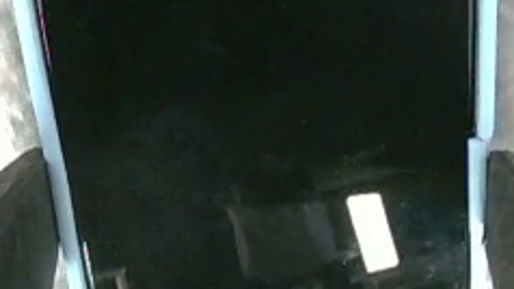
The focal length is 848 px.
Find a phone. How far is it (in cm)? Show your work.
Location: (251, 12)
Opposite edges: (22, 56), (497, 15)
Apparent size = sqrt((497 - 22)**2 + (56 - 15)**2) = 477 px
Real size ~ 8.0 cm
Depth = focal length * real size / apparent size = 848 * 8.0 / 477 = 14.2 cm
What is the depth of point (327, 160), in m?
0.152
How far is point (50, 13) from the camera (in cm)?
13.7
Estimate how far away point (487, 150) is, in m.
0.156
